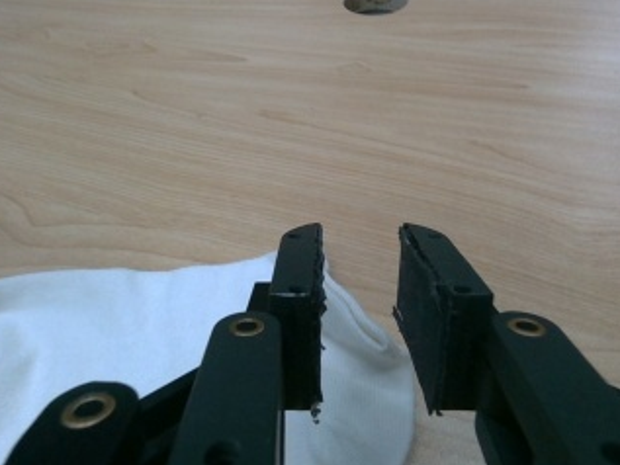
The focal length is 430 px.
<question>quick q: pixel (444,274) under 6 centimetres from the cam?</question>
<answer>no</answer>
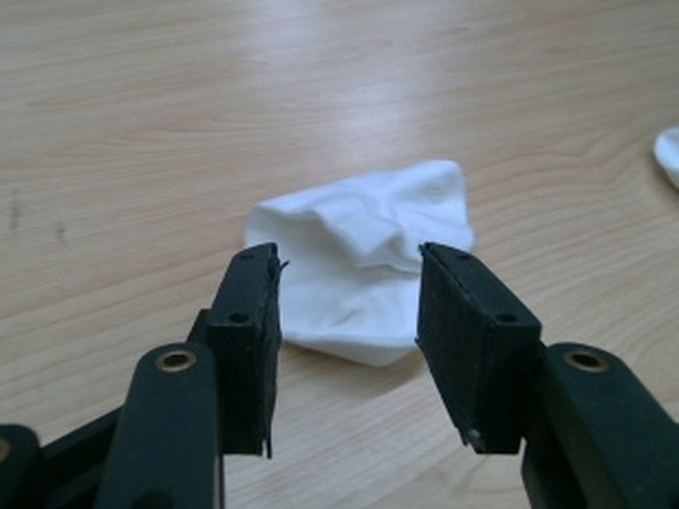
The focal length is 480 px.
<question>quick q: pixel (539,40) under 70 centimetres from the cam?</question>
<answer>yes</answer>
